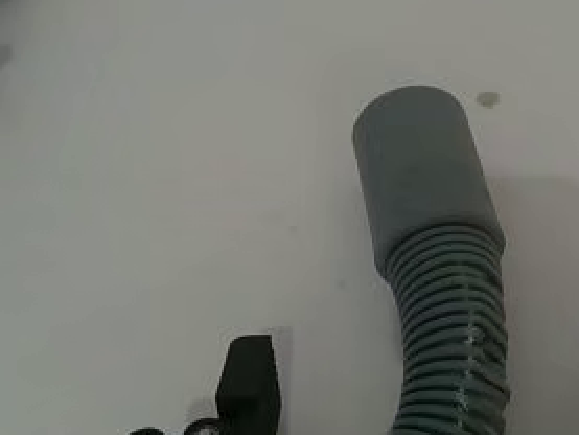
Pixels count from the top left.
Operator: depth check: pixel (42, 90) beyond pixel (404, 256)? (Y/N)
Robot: Y
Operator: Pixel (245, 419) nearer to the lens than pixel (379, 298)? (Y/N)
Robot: Y
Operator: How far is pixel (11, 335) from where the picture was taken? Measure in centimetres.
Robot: 21.2
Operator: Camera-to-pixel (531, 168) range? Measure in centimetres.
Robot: 20.5
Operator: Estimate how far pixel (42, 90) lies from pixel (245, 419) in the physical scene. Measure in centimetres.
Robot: 13.3
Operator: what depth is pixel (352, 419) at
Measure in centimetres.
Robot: 18.2
